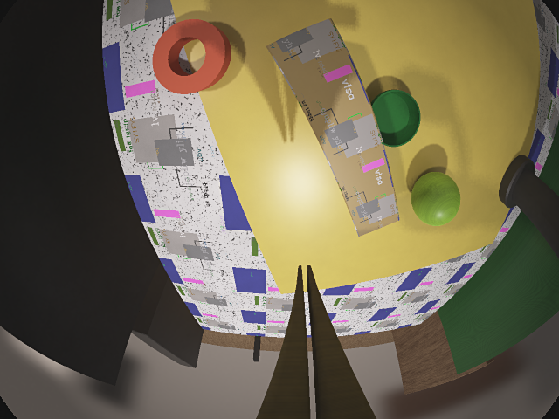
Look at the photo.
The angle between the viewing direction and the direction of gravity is 38°.
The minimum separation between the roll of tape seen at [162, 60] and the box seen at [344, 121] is 3cm.
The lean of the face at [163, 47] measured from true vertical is 90°.
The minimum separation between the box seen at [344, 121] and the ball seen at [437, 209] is 4cm.
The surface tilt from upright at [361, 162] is 90°.
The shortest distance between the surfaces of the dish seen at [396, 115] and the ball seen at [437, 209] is 4cm.
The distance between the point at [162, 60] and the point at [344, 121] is 14cm.
